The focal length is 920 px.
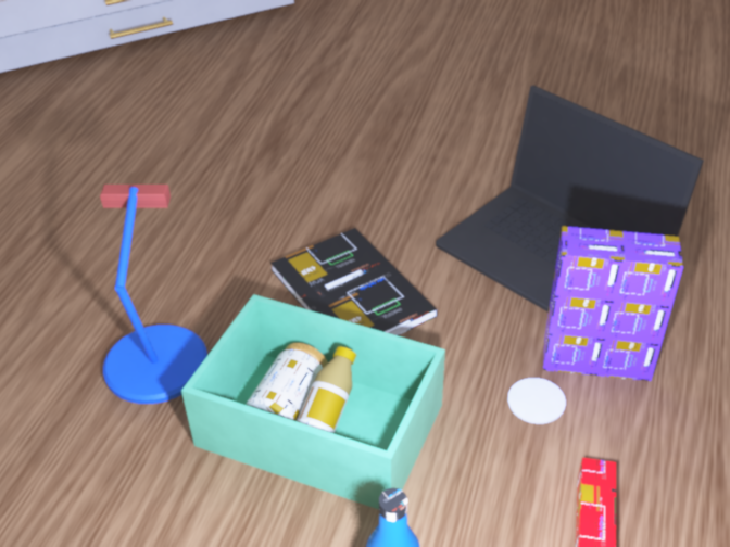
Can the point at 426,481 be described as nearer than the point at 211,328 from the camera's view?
Yes

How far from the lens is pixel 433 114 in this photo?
1951 mm

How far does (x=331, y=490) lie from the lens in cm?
125.1

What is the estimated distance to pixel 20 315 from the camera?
152.6 centimetres

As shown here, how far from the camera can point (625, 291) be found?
127.8 centimetres

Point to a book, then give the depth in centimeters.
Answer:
(353, 284), 153.8 centimeters

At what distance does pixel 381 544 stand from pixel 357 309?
542 mm

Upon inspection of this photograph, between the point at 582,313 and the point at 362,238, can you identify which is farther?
the point at 362,238

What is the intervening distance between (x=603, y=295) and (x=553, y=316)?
8.1 cm

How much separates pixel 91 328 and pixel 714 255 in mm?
1062

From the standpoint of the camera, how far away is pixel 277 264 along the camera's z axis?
1580 mm

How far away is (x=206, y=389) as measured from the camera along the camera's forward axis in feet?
4.229

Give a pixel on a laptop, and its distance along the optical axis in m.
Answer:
(571, 189), 1.643 m

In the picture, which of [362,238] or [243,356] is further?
[362,238]

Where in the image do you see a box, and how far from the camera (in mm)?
(611,302), 1296 mm

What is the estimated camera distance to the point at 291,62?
6.958 ft

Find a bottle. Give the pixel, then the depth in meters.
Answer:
(329, 393), 1.256 meters

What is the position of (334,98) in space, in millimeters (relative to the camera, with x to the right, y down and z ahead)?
(-67, -379, 2004)

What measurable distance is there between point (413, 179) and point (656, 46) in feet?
2.595

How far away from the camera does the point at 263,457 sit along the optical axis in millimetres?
1267

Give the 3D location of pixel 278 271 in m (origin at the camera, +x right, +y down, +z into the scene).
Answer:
(-0.145, -0.003, 1.566)
